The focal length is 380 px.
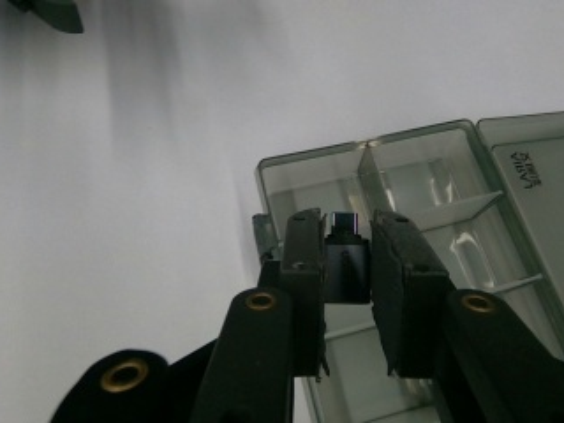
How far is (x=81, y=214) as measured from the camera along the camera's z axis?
24.9 cm

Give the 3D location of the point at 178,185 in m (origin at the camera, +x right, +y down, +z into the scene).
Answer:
(-0.067, -0.017, 0.255)

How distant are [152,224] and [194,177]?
0.041m

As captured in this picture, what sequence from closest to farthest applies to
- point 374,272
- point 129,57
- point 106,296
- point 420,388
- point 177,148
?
point 374,272 → point 420,388 → point 106,296 → point 177,148 → point 129,57

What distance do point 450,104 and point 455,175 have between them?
2.34 inches

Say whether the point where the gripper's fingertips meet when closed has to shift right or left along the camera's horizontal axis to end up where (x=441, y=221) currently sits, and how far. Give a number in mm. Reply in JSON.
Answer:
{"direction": "right", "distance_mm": 80}

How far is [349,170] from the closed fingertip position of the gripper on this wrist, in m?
0.139

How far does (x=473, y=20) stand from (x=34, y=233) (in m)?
0.358

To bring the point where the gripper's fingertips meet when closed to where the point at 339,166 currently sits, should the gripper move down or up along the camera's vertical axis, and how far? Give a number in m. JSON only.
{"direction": "up", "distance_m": 0.034}

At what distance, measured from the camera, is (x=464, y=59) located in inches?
11.37

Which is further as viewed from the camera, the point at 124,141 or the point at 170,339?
the point at 124,141

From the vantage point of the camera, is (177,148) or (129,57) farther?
(129,57)

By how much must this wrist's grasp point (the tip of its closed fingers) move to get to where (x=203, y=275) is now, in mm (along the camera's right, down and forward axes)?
(-63, 32, 122)

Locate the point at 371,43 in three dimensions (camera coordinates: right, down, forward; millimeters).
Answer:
(70, -132, 295)

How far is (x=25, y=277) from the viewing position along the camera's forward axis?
0.236m

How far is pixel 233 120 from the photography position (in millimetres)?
272

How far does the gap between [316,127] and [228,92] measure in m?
0.070

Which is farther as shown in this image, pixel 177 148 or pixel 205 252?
pixel 177 148

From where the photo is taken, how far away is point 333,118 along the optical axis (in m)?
0.271

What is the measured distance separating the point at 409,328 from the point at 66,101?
29.0 centimetres

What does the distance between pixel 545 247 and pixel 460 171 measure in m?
0.069

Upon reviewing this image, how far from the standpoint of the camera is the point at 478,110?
271 millimetres

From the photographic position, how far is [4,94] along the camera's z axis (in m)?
0.281

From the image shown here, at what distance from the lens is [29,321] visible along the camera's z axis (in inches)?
8.92

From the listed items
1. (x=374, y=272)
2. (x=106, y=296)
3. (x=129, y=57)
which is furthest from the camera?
(x=129, y=57)

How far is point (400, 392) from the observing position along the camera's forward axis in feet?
0.673

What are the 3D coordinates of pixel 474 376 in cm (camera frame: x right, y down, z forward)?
(2.7, 2.3, 5.2)
